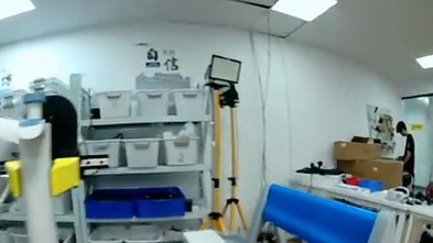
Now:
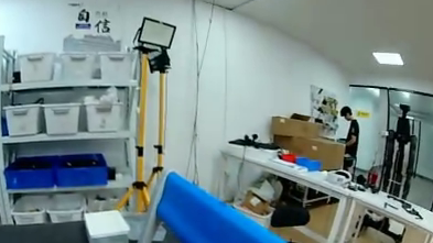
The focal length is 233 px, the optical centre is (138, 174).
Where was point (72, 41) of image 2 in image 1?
[144, 79]
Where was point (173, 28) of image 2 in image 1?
[239, 63]
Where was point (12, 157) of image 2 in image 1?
[90, 189]
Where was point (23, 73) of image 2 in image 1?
[102, 109]
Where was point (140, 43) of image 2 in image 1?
[211, 79]
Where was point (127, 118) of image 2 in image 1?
[201, 152]
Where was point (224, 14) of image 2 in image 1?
[279, 43]
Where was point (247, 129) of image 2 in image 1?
[312, 156]
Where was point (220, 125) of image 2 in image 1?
[287, 155]
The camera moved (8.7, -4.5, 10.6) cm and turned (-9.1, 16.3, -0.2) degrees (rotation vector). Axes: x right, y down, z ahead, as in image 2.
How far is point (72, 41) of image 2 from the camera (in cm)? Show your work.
Same point in image 1: (144, 79)
Lens distortion: too large to triangulate
Estimated depth: about 199.9 cm
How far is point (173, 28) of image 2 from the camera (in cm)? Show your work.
Same point in image 1: (239, 63)
Lens distortion: too large to triangulate
Estimated depth: about 150.1 cm
